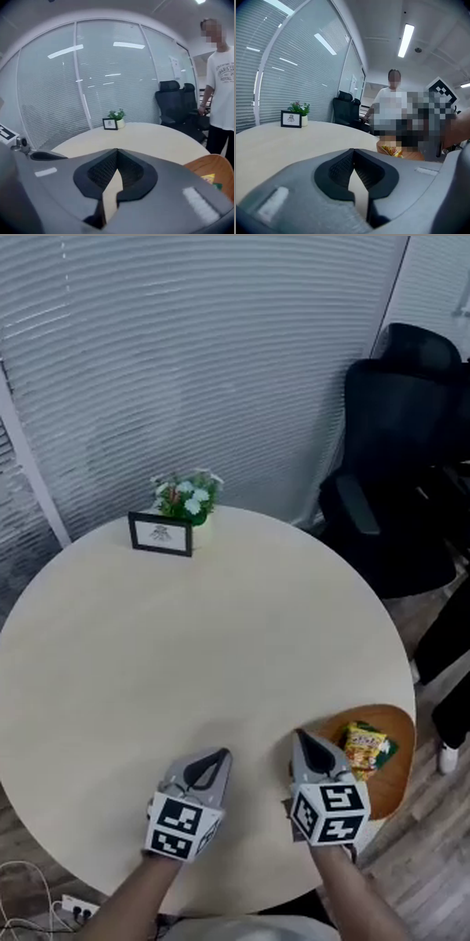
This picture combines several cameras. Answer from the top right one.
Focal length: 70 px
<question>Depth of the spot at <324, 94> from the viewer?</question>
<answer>89 cm</answer>
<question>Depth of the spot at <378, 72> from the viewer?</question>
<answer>261 cm</answer>
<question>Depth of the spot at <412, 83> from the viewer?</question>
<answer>220 cm</answer>
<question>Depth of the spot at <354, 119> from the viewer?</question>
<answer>163 cm</answer>
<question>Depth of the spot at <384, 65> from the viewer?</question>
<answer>247 cm</answer>
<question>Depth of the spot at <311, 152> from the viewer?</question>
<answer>25 cm</answer>
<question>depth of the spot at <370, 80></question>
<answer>278 cm</answer>
